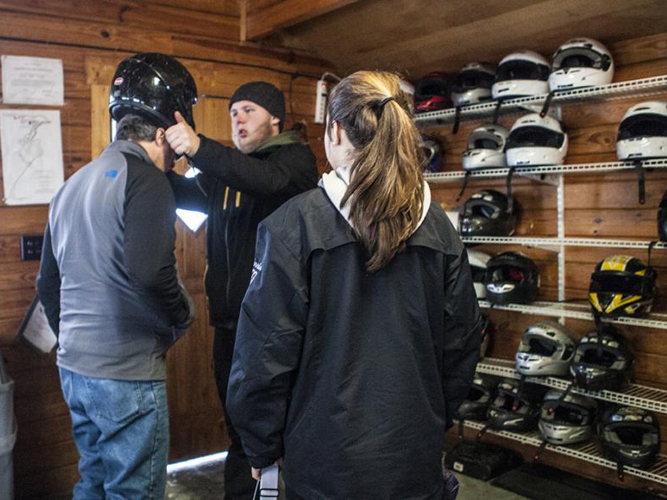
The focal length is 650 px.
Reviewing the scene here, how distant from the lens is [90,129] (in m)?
3.43

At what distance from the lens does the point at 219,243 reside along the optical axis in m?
2.75

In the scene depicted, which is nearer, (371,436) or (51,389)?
(371,436)

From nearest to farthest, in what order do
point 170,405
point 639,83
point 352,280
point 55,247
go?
point 352,280 → point 55,247 → point 639,83 → point 170,405

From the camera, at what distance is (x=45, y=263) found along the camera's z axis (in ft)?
7.36

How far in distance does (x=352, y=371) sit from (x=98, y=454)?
1.12 m

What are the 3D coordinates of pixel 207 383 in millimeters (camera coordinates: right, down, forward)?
(-752, 797, 3876)

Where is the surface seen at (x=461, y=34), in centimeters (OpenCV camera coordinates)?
(73, -123, 376)

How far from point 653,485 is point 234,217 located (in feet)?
8.32

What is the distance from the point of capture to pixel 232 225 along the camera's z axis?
8.85 feet

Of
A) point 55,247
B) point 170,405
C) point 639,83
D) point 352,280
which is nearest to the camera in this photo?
point 352,280

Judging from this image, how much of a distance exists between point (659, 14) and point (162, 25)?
2.58 metres

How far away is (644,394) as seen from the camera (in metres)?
3.19

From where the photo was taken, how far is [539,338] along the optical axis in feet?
11.7

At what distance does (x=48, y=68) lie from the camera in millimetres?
3264

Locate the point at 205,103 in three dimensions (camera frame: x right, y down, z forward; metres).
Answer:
(-0.76, -0.86, 3.84)

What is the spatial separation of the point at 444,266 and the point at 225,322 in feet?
4.31

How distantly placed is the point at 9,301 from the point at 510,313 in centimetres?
284

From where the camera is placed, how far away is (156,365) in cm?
209

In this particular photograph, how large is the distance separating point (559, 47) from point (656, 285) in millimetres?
1371

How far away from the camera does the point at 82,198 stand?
204cm

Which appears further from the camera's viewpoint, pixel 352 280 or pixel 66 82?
pixel 66 82

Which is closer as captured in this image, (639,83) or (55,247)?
(55,247)
